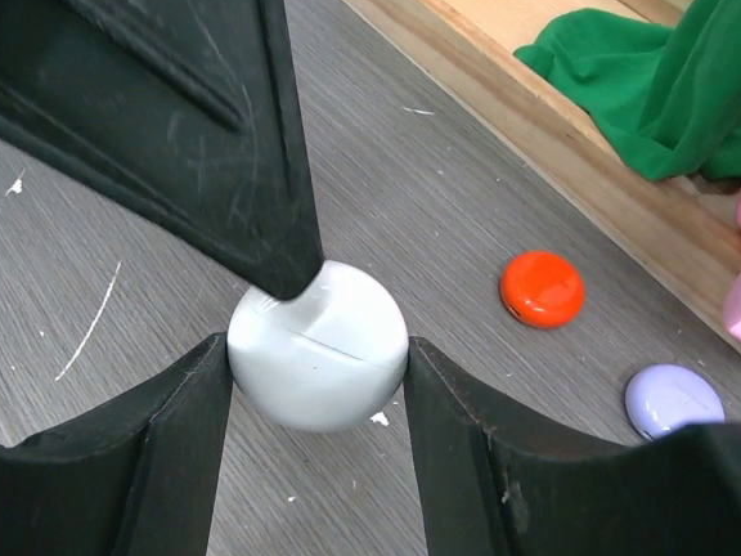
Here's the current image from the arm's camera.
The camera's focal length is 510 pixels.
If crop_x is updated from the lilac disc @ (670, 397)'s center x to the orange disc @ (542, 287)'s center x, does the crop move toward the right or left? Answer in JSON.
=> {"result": "left"}
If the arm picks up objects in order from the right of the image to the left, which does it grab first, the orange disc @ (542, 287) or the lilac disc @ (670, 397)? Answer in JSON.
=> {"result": "the lilac disc"}
